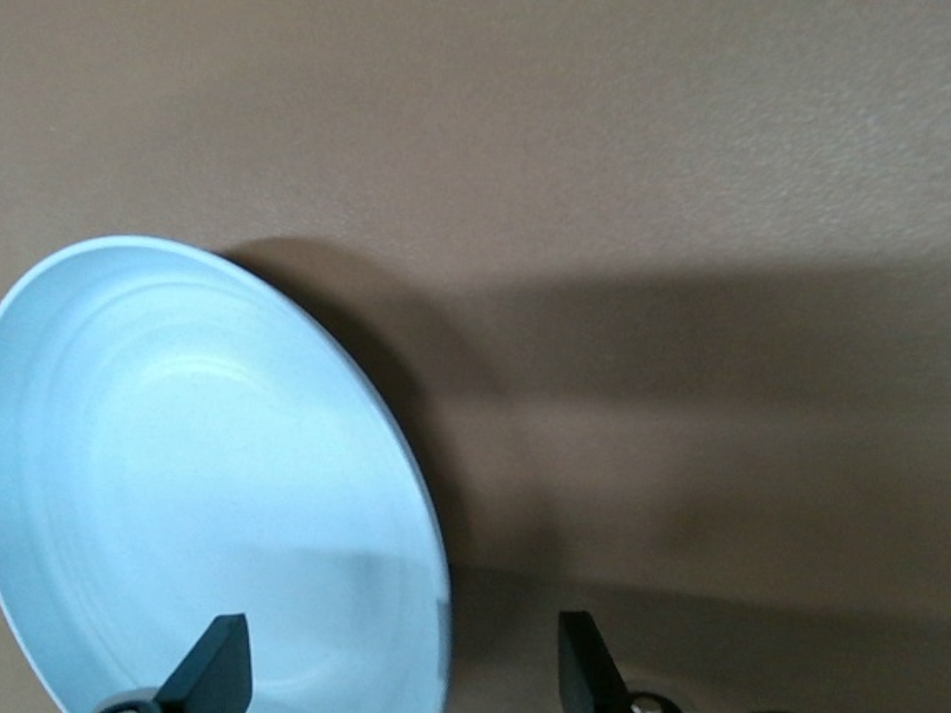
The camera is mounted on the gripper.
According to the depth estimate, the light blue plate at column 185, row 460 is 223 mm from the camera.
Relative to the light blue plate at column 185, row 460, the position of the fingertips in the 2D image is lower.
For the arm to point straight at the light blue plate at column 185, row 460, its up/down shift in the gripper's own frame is 32 mm up.
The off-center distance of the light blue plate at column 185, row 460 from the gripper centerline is 79 mm to the left.
